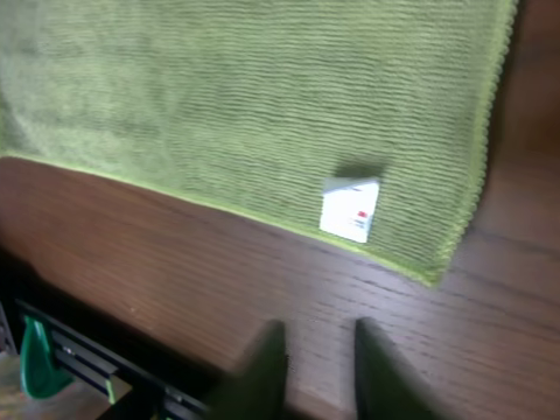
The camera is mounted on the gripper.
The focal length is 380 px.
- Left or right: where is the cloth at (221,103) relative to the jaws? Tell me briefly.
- Pretty sure it's left.
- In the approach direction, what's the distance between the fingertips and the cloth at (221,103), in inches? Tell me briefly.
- It's 4.1 inches.
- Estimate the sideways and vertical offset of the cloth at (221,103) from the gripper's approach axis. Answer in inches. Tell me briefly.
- Move the gripper 1.7 inches left and 1.7 inches up.
